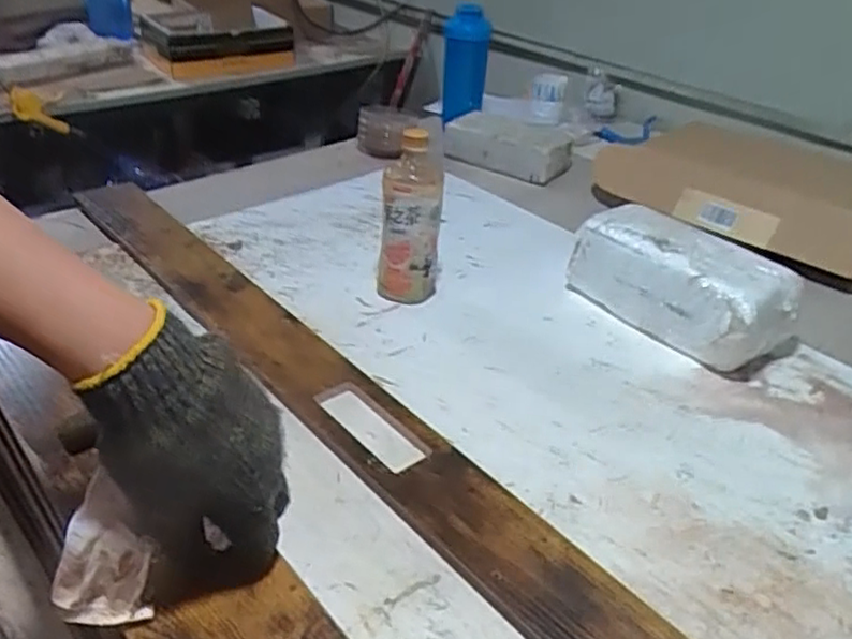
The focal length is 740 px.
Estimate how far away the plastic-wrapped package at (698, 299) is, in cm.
86.0
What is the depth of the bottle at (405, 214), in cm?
86.0
